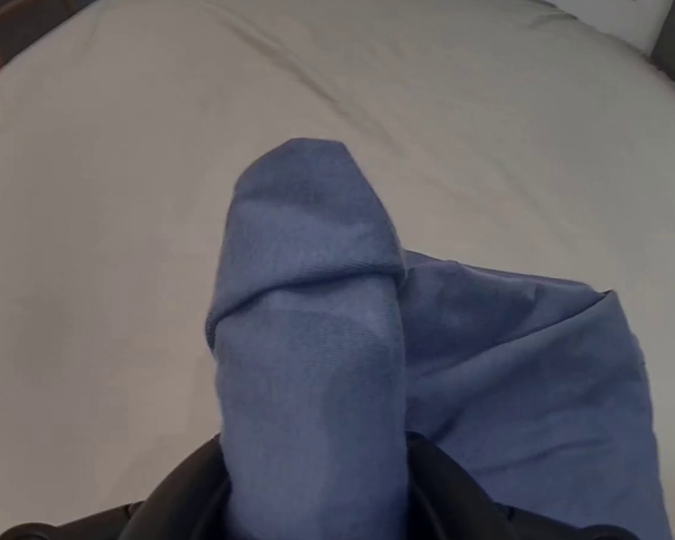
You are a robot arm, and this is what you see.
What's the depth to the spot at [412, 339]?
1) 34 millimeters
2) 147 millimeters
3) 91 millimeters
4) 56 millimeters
2) 147 millimeters
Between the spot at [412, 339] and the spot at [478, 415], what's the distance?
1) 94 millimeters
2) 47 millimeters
2) 47 millimeters
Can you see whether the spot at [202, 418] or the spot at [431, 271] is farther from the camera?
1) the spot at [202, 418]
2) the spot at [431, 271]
2) the spot at [431, 271]
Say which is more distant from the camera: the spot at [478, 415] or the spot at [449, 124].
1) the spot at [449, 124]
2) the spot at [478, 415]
1) the spot at [449, 124]
